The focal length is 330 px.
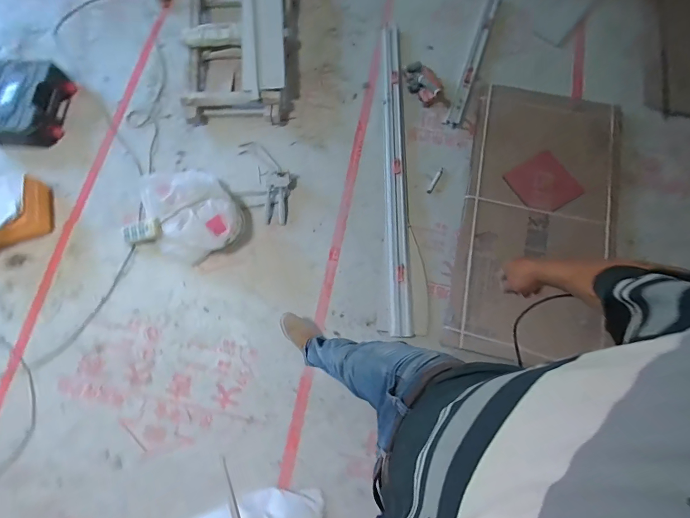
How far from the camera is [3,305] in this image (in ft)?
4.485

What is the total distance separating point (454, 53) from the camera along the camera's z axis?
160.4 centimetres

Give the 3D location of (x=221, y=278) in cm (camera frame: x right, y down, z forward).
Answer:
(-50.8, 8.1, 135.4)

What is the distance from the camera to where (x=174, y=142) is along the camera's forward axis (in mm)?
1518

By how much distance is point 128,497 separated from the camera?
3.836 ft

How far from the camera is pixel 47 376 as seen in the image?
4.249 ft

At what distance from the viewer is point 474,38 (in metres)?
1.574

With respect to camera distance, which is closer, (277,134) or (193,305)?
(193,305)

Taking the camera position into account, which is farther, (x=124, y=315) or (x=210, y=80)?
(x=210, y=80)

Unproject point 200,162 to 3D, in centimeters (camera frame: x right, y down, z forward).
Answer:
(-65.8, -43.9, 150.2)

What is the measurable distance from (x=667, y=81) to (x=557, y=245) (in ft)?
2.012

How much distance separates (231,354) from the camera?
126.7cm

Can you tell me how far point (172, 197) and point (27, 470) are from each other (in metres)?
1.124

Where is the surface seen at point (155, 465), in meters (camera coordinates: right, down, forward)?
(-0.689, 0.749, 1.197)

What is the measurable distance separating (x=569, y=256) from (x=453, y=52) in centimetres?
112.0

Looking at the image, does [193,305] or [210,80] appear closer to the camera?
[193,305]

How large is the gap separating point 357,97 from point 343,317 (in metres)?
1.004

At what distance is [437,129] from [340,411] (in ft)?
4.007

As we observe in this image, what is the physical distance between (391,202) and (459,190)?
278 mm

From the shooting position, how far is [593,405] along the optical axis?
180 mm

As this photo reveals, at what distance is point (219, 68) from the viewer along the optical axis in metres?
1.539
